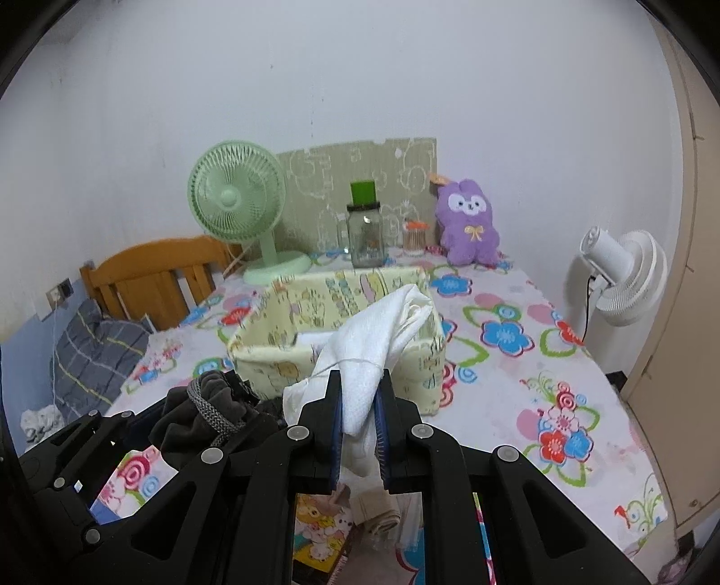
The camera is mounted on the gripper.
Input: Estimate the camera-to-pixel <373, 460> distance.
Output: ~0.110 m
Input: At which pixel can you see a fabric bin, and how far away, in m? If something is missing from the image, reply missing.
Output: <278, 360>, 0.225 m
